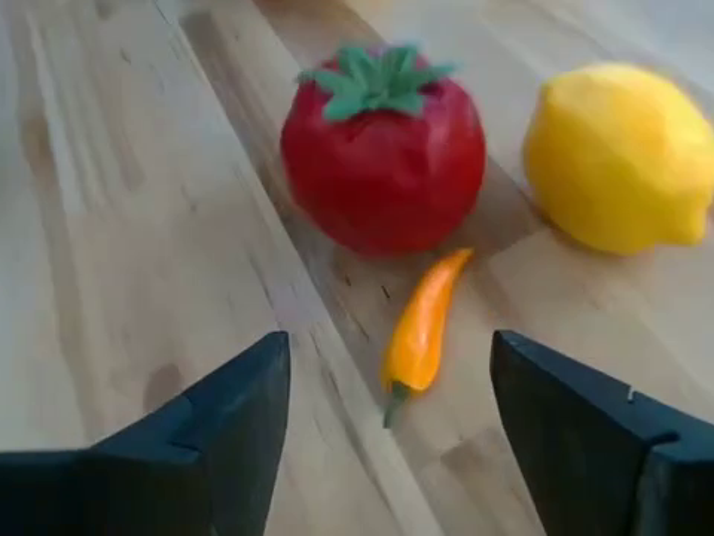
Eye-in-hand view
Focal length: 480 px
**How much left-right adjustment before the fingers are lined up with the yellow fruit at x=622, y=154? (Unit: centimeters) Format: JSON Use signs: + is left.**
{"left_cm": -6.5}

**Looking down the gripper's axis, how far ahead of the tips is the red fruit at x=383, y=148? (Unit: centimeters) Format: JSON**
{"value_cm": 3.7}

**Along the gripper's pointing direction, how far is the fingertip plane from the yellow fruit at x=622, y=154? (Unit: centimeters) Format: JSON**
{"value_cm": 4.3}

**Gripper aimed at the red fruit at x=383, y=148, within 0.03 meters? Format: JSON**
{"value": false}

